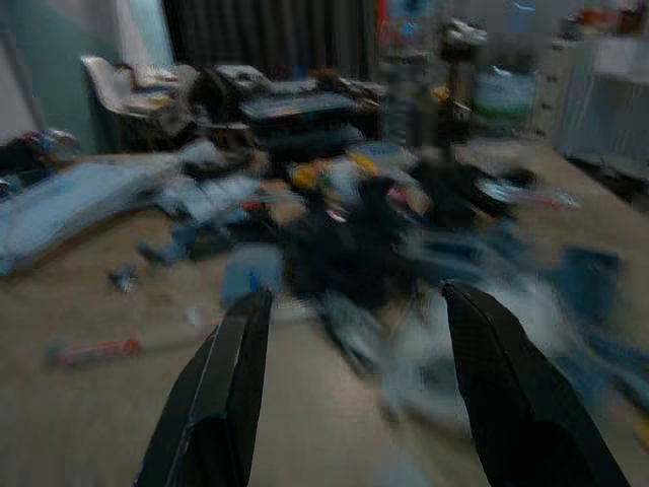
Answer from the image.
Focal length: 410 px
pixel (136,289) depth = 366 millimeters
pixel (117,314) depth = 337 millimeters
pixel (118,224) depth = 488 millimeters
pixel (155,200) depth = 513 millimeters
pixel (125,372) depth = 279 millimeters
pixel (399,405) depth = 239 millimeters
